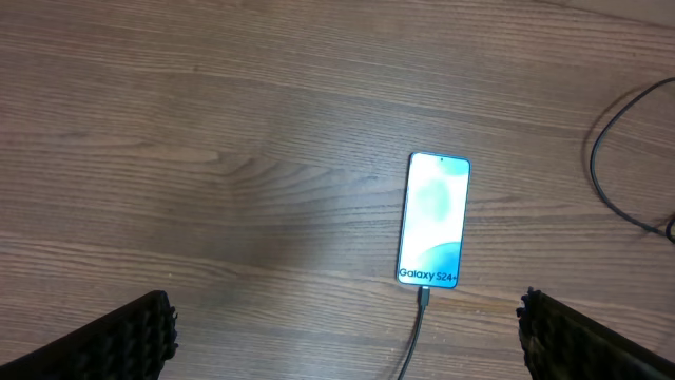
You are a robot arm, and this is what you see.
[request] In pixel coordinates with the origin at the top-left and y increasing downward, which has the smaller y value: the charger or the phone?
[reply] the phone
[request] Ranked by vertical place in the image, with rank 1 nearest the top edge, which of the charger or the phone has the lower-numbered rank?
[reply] the phone
